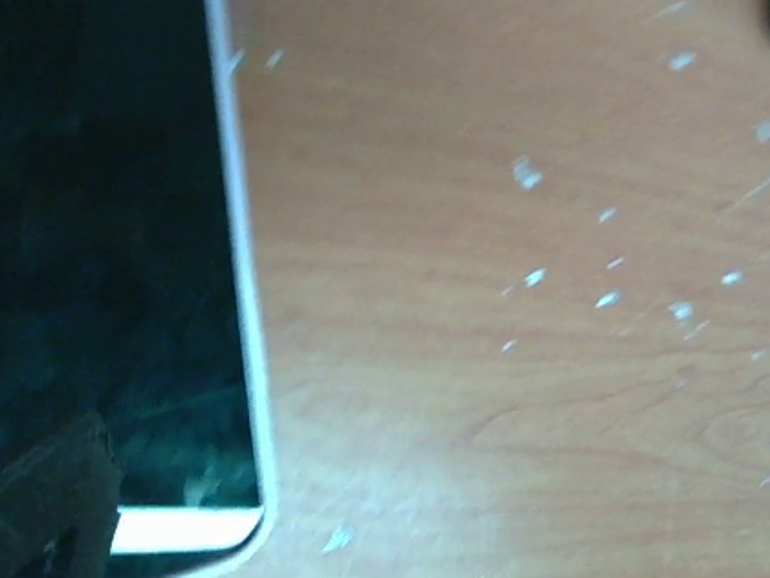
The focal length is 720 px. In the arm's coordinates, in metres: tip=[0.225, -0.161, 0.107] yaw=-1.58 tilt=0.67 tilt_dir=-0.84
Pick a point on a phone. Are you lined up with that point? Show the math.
Phone: pixel (46, 213)
Spot straight below the gripper: (266, 341)
Gap right in the image ≈ -0.046 m
Gap up in the image ≈ 0.032 m
Image right, in the arm's axes = (cos(yaw), sin(yaw)) = (cos(-1.58), sin(-1.58)) = (-0.009, -1.000)
Image up, in the arm's axes = (-sin(yaw), cos(yaw)) = (1.000, -0.009)
Move = gap right × image right + gap up × image up = -0.046 × (-0.009, -1.000) + 0.032 × (1.000, -0.009) = (0.032, 0.046) m
New position = tip + move = (0.225, -0.161) + (0.032, 0.046) = (0.257, -0.115) m
Distance to move = √(0.032² + 0.046²) = 0.056 m
Lined up (within 0.02 m)? 0.056 ≥ 0.02, so no
